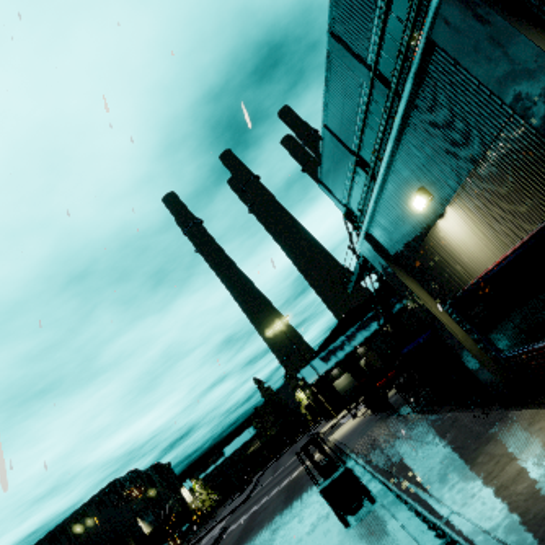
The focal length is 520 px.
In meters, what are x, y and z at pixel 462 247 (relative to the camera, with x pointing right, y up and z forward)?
(3.36, 0.48, 9.38)

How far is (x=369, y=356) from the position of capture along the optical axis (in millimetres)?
67921

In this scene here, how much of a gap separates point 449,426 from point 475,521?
6.93m

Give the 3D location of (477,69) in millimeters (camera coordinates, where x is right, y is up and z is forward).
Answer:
(2249, 2252, 5739)

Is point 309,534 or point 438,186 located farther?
point 309,534

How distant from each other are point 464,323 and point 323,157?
25581 mm

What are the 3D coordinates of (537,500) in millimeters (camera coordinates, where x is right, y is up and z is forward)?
(3288, -2804, 6751)

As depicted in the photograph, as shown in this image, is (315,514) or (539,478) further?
(315,514)

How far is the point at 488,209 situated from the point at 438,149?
1172mm

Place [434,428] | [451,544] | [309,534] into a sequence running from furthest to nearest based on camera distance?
[309,534] → [434,428] → [451,544]

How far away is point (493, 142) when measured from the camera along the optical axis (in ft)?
22.1

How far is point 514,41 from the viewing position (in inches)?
200

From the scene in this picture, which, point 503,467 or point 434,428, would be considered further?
point 434,428

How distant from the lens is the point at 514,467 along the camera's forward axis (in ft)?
27.1

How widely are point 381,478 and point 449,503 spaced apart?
5.98 metres

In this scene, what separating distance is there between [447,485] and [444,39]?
25.6ft

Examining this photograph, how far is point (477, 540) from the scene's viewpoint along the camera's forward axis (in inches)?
273

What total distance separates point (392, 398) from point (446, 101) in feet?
103

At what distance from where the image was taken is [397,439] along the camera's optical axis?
1862 cm

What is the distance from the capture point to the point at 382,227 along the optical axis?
12.0 m

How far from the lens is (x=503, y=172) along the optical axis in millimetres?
6987

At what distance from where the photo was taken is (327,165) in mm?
36218

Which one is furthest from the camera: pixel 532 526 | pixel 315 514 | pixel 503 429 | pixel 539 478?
pixel 315 514
